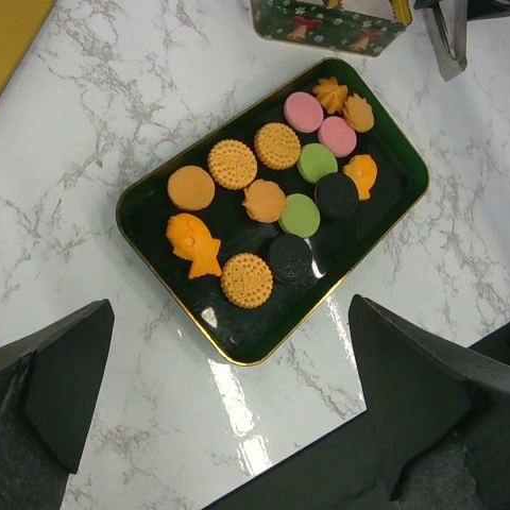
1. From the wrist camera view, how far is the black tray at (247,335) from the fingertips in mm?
224 millimetres
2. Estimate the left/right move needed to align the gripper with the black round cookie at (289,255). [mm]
Right by 54 millimetres
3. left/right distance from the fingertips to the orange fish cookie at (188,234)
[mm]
Left by 35 millimetres
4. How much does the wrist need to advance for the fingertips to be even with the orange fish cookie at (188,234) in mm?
157 millimetres
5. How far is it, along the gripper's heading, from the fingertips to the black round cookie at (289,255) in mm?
164 millimetres
